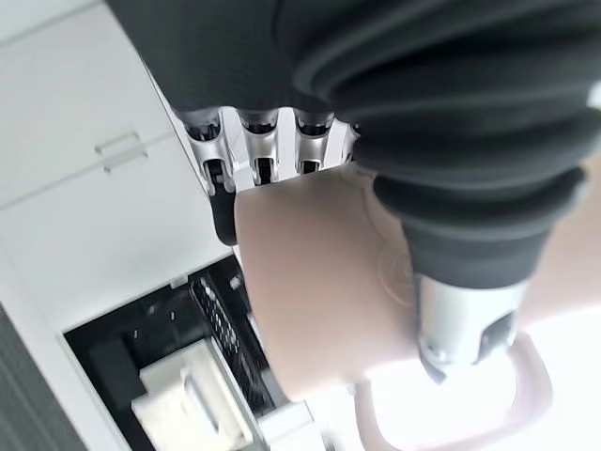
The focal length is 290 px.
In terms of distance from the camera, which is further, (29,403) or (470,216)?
(29,403)

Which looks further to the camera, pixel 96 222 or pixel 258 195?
pixel 96 222

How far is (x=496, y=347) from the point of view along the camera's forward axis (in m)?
0.085

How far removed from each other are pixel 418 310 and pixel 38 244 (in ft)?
3.899

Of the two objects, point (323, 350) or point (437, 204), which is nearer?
point (437, 204)

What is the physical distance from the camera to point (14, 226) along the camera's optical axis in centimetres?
89.4

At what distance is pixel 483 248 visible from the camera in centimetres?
6.7

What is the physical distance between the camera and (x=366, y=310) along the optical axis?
0.103 m

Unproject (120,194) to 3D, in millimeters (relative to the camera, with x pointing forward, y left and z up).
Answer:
(921, 580, 157)

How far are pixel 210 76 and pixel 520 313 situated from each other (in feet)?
0.384

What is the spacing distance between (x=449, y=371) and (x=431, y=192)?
0.189ft

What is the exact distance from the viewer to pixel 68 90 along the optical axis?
867mm

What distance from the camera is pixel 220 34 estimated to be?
0.057m

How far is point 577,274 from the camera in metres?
0.098

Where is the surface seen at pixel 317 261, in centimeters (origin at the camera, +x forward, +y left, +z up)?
(10.4, -0.4, -0.6)

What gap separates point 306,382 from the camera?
10.5 centimetres

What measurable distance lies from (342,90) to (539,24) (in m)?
0.033

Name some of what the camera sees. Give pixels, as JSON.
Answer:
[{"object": "pink mug", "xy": [320, 290]}]
